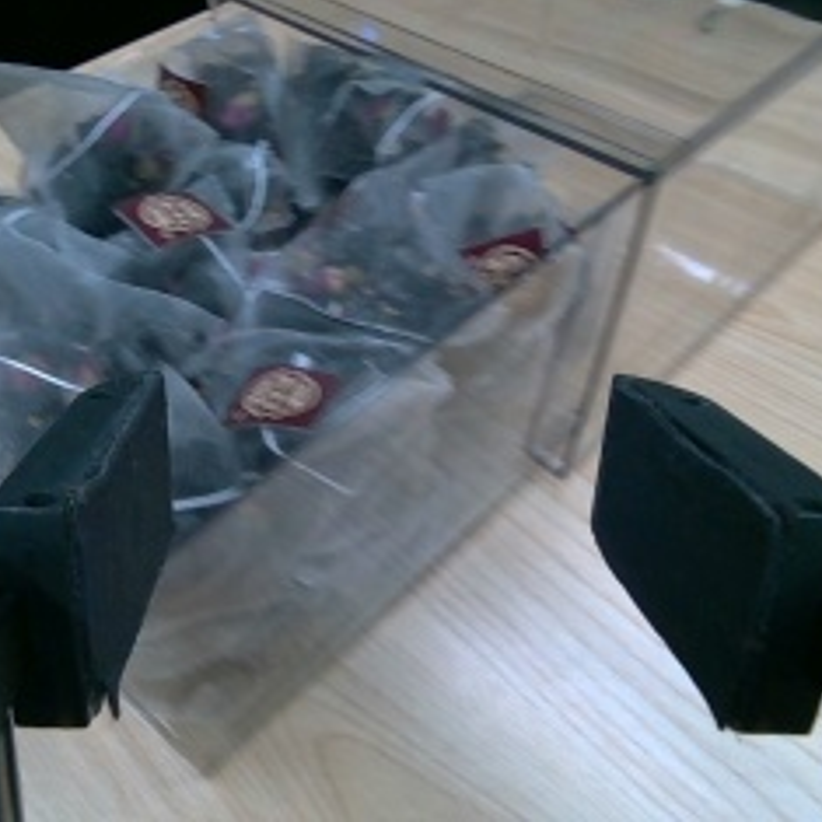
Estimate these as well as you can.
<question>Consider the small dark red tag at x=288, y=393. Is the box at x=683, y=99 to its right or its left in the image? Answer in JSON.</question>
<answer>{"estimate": "right"}</answer>
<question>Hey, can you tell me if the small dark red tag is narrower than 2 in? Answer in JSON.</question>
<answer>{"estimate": true}</answer>
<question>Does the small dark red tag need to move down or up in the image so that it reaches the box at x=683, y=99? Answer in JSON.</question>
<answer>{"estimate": "up"}</answer>
